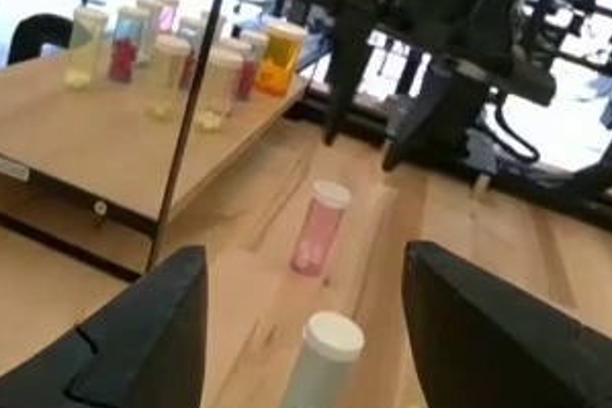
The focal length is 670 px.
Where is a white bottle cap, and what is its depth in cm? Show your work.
Position in the image: (334, 337)
Edge pixels: (307, 322), (361, 350)
Span in the image = √((361 − 307)² + (350 − 322)²) = 61 px
Physical span ≈ 2.7 cm
Depth = focal length × physical span ÷ span in the image = 670 × 2.7 ÷ 61 = 29.7 cm
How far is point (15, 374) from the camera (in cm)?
6.4
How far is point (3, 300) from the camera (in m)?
0.354
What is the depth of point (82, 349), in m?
0.069
